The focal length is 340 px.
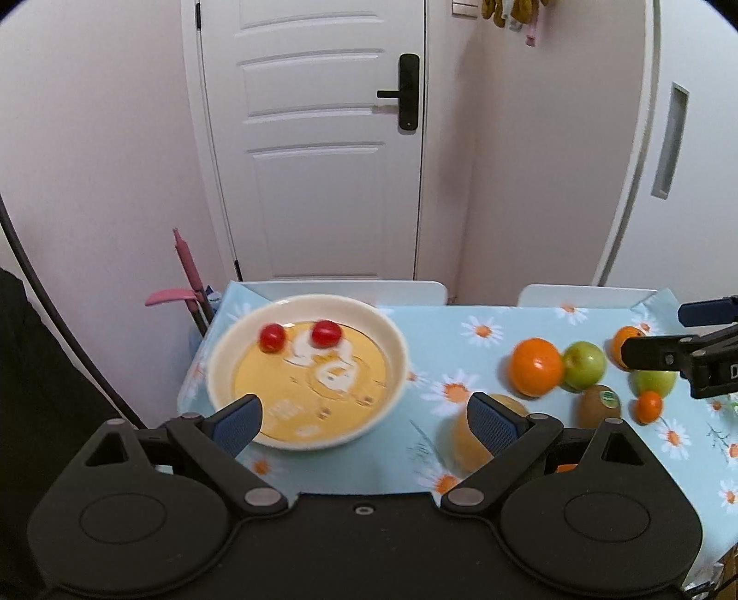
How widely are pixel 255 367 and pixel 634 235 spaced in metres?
0.603

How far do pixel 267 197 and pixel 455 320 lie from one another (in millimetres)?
1044

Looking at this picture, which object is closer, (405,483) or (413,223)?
(405,483)

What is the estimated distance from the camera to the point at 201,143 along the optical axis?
104.6 centimetres

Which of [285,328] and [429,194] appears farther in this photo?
[429,194]

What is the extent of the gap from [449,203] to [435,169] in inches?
5.89

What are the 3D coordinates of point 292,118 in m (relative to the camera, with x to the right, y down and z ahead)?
(-0.252, -0.693, 1.025)

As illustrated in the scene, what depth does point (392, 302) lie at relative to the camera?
435mm

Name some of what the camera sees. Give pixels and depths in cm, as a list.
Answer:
- light blue daisy cloth (461, 323): 41.6 cm
- cream bowl (392, 336): 36.0 cm
- small tangerine (650, 406): 27.2 cm
- white door (322, 138): 107.5 cm
- yellow-brown pear (456, 443): 25.4 cm

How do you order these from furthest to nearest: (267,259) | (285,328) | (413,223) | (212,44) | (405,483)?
1. (267,259)
2. (413,223)
3. (212,44)
4. (285,328)
5. (405,483)

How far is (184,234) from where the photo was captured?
3.486 ft

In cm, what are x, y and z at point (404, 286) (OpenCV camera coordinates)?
(4.8, -4.0, 42.2)

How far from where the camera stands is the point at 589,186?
18.55 inches

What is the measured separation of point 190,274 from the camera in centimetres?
51.8

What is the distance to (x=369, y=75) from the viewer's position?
925 mm

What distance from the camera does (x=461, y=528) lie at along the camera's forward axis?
0.171 feet

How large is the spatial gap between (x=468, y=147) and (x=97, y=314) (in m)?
1.253

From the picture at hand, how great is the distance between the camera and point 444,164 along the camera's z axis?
3.693 feet
